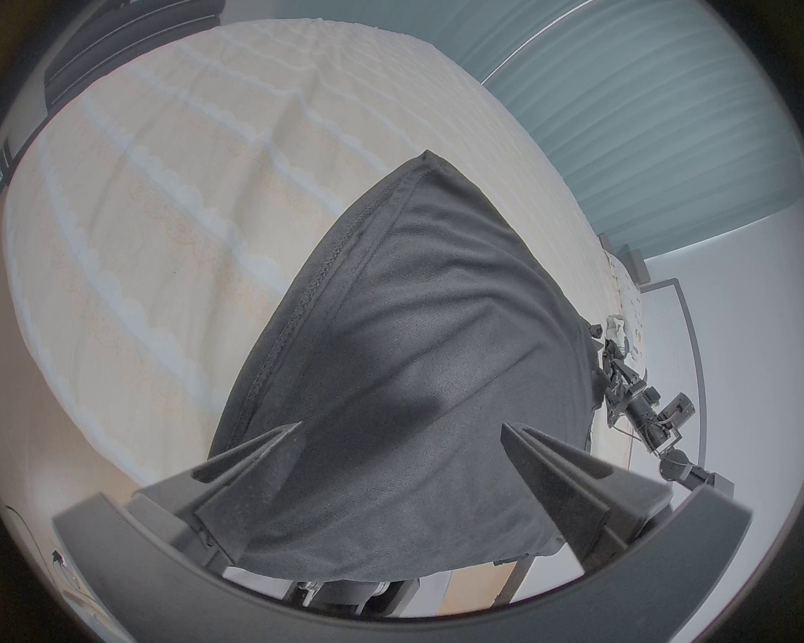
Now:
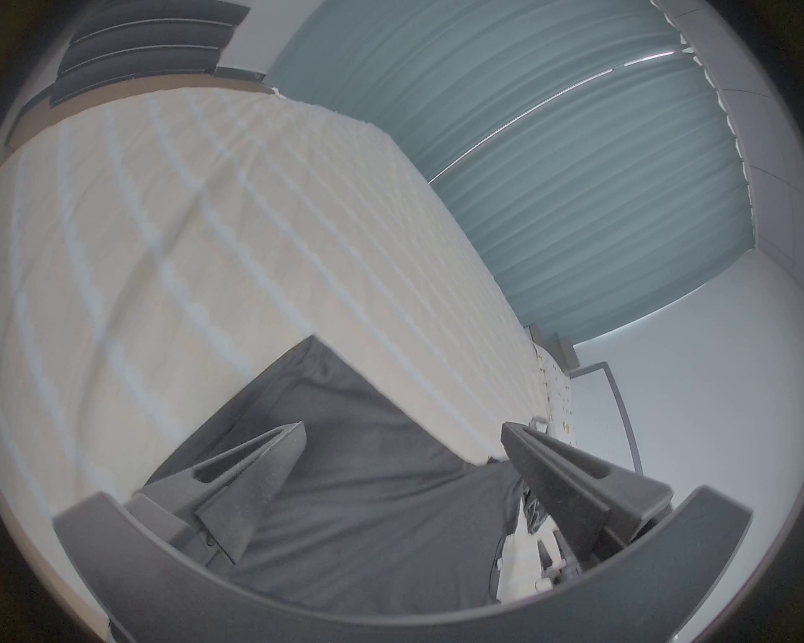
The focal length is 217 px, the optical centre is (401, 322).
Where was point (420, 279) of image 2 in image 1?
[503, 157]
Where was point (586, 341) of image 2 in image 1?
[656, 256]
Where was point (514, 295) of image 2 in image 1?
[582, 201]
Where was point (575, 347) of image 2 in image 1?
[646, 261]
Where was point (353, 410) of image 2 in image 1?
[487, 230]
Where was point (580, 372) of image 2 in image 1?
[650, 287]
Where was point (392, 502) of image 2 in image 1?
[524, 321]
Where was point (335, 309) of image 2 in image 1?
[450, 159]
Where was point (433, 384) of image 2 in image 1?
[534, 240]
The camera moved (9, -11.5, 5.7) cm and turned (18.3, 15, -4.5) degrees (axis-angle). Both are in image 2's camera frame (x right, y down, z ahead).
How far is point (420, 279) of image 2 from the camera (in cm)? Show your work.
Match in image 1: (503, 157)
Lens distortion: too large to triangulate
Depth ≈ 47.0 cm
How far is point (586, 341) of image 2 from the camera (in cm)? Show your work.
Match in image 1: (656, 256)
Lens distortion: too large to triangulate
Depth ≈ 151.5 cm
